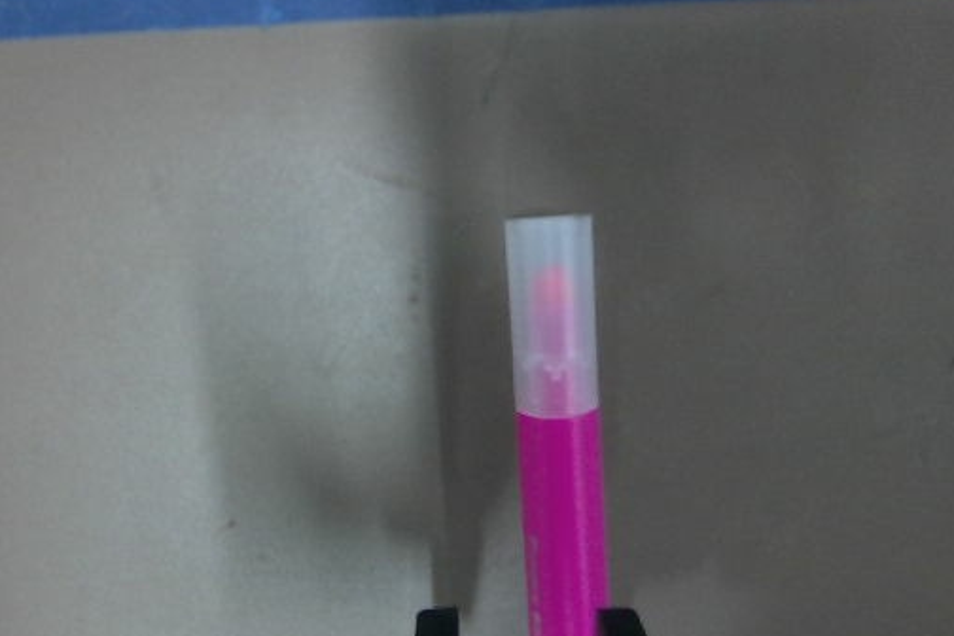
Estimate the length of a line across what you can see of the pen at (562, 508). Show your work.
True span ≈ 1.5 cm
Endpoints: (524, 510), (603, 506)
Span in the image = √((603 - 524)² + (510 - 506)²) = 79 px
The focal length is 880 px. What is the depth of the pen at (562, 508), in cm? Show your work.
Depth = focal length · true span / span in the image = 880 · 1.5 / 79 = 16.7 cm
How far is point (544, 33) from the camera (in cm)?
16.0
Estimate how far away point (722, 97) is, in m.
0.161
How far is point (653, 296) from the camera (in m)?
0.167
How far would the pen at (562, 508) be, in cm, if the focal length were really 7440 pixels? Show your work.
Depth = focal length · true span / span in the image = 7440 · 1.5 / 79 = 141.3 cm
